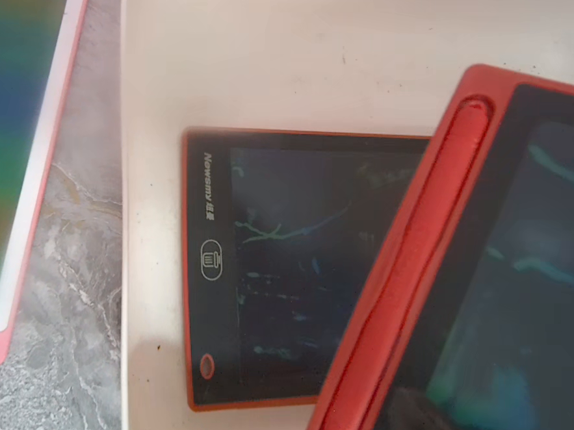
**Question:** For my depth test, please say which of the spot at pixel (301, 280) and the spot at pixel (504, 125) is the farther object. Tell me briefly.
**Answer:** It would be the spot at pixel (301, 280).

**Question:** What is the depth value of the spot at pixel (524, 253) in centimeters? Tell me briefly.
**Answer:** Somewhere near 14.3cm.

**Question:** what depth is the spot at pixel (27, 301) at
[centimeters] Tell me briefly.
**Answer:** I'd estimate 21.1cm.

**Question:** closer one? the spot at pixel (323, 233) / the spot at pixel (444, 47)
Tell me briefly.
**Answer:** It's the spot at pixel (323, 233).

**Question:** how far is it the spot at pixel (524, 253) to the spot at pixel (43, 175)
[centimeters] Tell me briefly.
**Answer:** Just about 21.0cm.

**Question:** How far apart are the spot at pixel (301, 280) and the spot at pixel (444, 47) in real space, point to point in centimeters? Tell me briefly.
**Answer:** Roughly 18.9cm.

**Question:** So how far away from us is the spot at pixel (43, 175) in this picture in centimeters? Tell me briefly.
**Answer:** Roughly 21.6cm.

